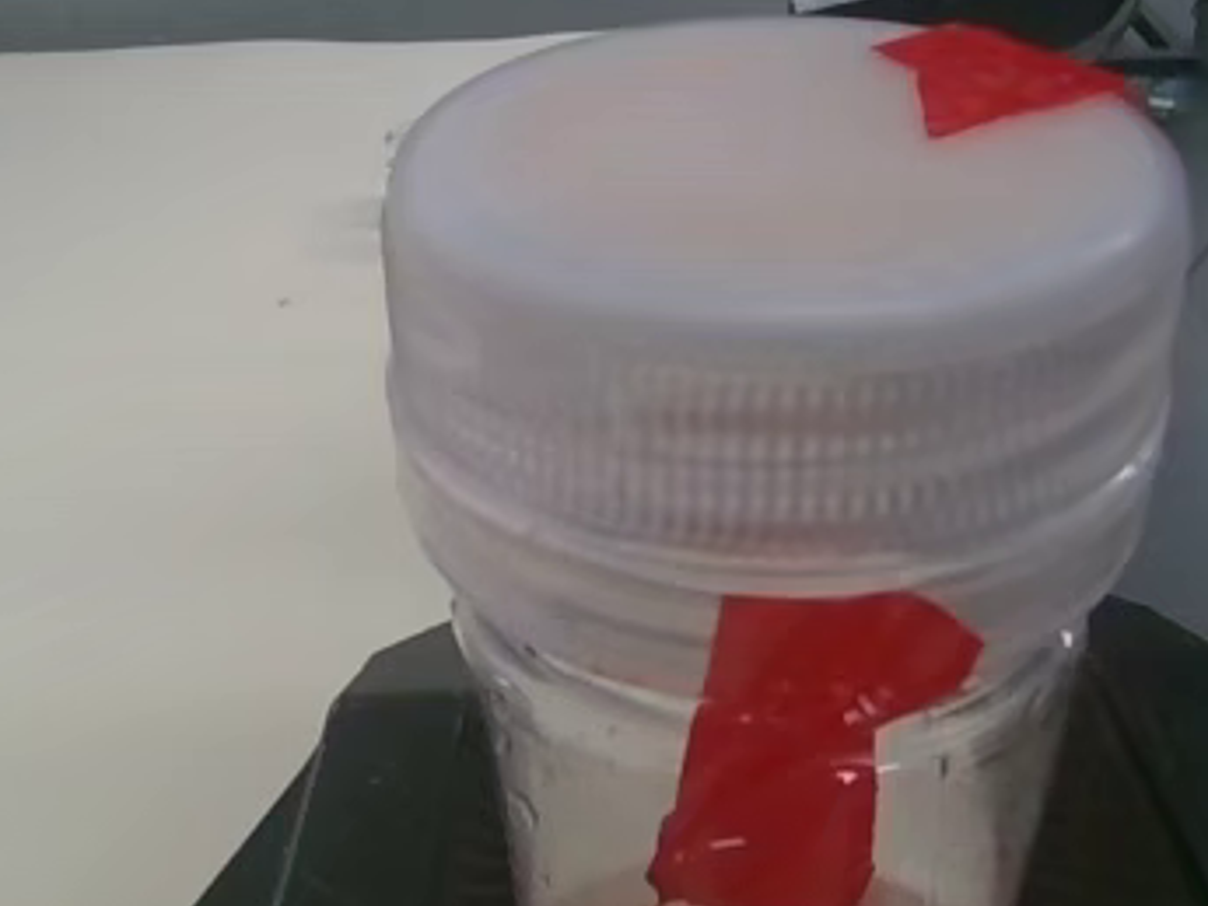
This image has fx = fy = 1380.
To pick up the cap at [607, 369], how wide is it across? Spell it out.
three centimetres
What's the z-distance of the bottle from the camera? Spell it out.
five centimetres
